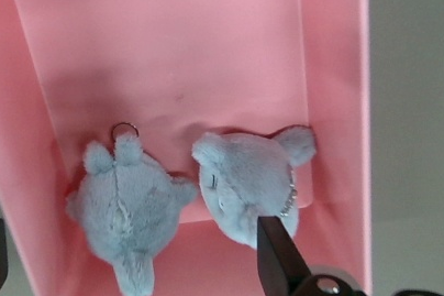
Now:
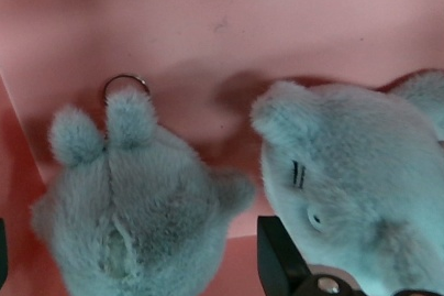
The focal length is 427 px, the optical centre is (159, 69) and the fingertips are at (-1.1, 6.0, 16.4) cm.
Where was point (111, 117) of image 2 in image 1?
[118, 148]
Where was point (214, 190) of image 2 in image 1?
[173, 190]
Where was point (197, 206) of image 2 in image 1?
[162, 198]
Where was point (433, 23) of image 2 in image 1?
[296, 101]
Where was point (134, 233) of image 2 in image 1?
[129, 210]
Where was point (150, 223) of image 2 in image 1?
[138, 205]
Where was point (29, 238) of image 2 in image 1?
[63, 217]
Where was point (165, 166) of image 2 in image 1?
[146, 176]
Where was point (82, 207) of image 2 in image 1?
[101, 196]
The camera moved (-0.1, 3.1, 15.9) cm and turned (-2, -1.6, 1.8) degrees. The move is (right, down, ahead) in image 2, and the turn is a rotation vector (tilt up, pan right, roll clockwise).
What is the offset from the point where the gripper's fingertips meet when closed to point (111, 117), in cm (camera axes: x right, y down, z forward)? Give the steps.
Same point in image 1: (118, 148)
Lens distortion: small, but the point shifts too little to triangulate reliably
Depth by eye ≈ 18.3 cm
Right of the camera = (x - centre x) * depth / focal length = (111 - 159) * 18.3 / 427 = -2.1 cm
Down from the camera = (y - centre y) * depth / focal length = (117 - 69) * 18.3 / 427 = 2.1 cm
From the fingertips = (right, down, depth) - fingertips = (-2.1, 2.1, 18.3) - (-1.1, 6.0, 16.4) = (-1.0, -3.9, 1.9) cm
Between the fingers? no
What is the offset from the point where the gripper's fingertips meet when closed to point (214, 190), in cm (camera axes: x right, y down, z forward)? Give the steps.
Same point in image 1: (173, 190)
Lens distortion: small
With the camera's turn undone = (173, 190) rotated by (2, 1.6, -1.8) degrees = (188, 174)
Shift in x = 188 - 214 = -26 px
Pixels from centre = 188 - 159 = 29 px
Depth = (focal length * move right - pixels from centre * move ahead) / shift = (427 * (-0.1) - 29 * 15.9) / (-26) = (-42.7 - 461.1) / (-26) = -503.8 / (-26) = 19.4 cm
Right of the camera = (x - centre x) * depth / focal length = (214 - 159) * 19.4 / 427 = 2.5 cm
Down from the camera = (y - centre y) * depth / focal length = (190 - 69) * 19.4 / 427 = 5.5 cm
From the fingertips = (right, down, depth) - fingertips = (2.5, 5.5, 19.4) - (-1.1, 6.0, 16.4) = (3.6, -0.5, 3.0) cm
Between the fingers? no
